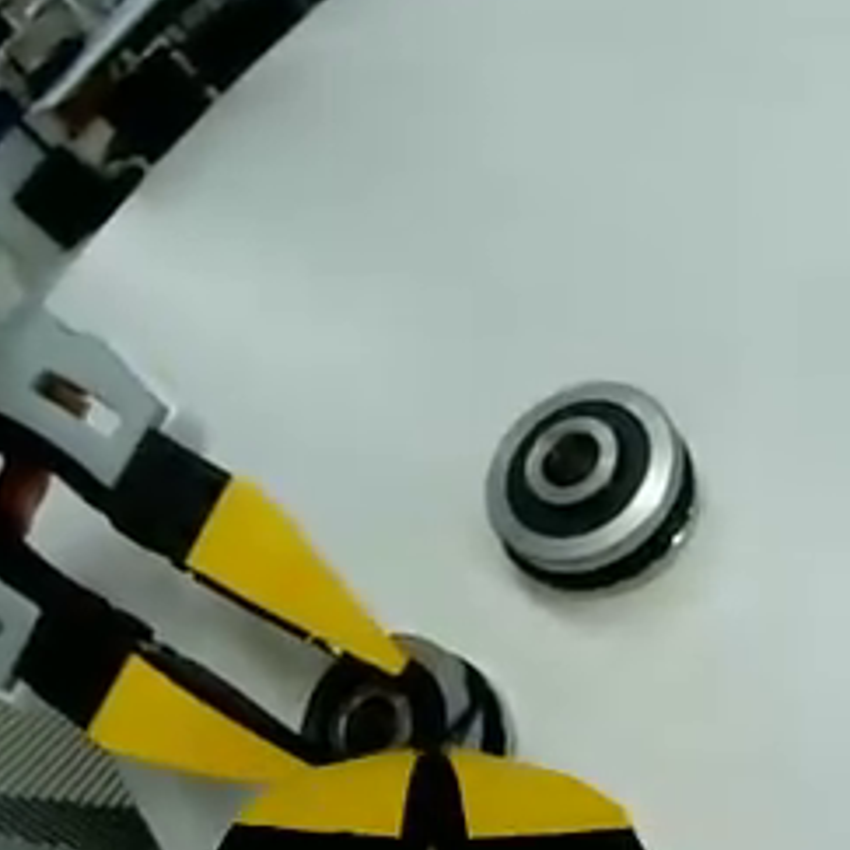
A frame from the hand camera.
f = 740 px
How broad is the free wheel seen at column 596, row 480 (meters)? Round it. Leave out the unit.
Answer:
0.04
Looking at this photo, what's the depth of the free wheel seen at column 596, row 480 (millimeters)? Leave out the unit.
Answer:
140
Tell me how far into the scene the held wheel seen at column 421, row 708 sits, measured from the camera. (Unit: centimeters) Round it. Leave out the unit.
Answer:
13
